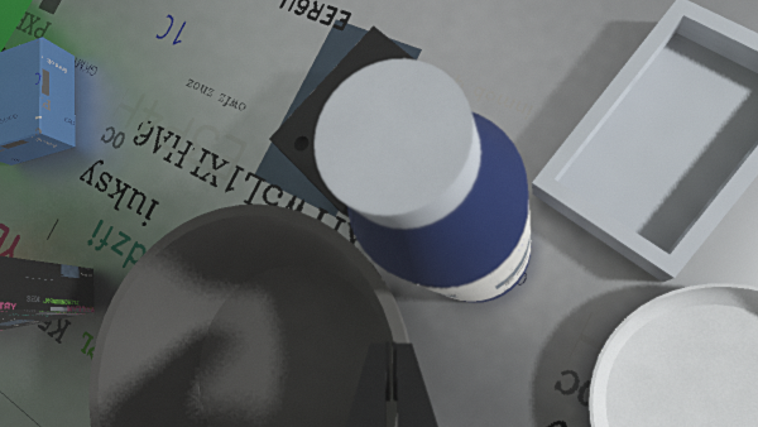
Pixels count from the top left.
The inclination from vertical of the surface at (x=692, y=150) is 90°.
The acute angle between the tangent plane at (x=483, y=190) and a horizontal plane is 69°.
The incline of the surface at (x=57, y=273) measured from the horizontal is 90°.
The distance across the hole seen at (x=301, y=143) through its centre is 0.6 centimetres.
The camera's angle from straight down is 20°.
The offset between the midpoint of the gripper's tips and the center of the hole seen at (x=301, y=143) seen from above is 9.2 centimetres.
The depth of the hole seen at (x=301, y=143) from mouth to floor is 0.4 centimetres.
